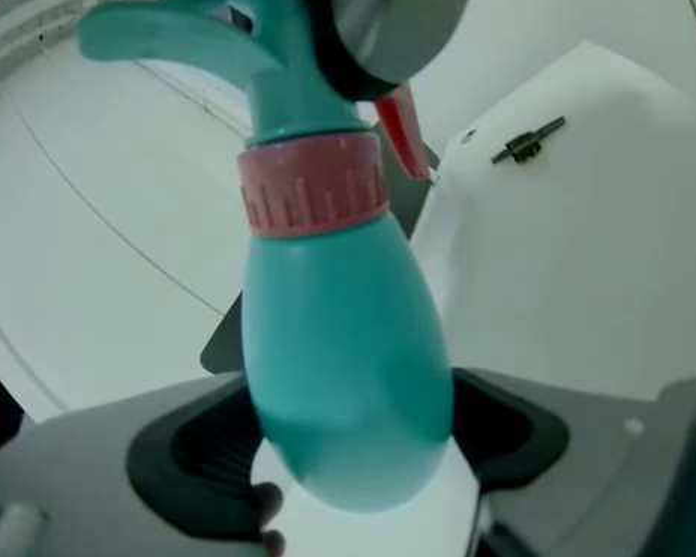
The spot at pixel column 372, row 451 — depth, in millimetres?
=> 69
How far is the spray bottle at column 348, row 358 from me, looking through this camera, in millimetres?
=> 63
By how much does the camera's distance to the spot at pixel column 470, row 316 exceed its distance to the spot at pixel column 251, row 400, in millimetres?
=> 190
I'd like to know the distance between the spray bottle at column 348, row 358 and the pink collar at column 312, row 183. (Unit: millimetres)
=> 48
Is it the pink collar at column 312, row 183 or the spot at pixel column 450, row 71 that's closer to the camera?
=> pink collar at column 312, row 183
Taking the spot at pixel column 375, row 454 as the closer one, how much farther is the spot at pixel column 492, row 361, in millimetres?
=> 144
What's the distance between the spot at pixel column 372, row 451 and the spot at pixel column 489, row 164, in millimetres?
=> 557
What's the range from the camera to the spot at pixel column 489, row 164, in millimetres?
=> 415
